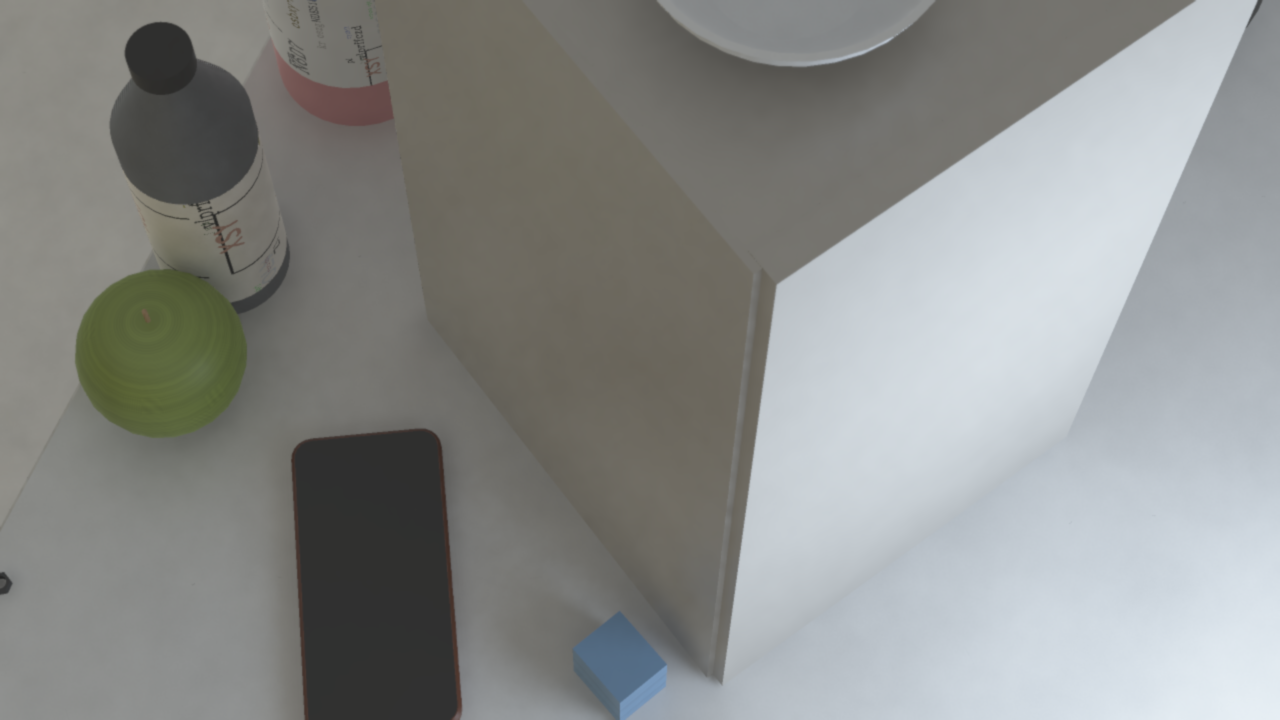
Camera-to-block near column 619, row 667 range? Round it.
115 cm

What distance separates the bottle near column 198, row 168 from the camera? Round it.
113 cm

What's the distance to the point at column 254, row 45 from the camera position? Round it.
203 cm

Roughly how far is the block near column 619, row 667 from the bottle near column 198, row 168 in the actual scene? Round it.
30 cm

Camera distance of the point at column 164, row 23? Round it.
110 cm

